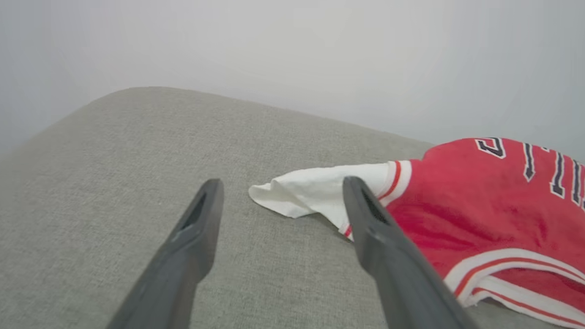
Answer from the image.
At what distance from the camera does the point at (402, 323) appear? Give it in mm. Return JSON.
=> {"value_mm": 66}
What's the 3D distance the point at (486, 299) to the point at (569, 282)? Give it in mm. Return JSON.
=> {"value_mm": 75}
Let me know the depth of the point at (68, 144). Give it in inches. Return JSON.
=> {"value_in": 12.5}
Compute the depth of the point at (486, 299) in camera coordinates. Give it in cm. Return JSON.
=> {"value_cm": 23.2}
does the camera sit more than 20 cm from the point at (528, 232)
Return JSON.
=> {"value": true}
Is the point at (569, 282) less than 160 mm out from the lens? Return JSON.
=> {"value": false}
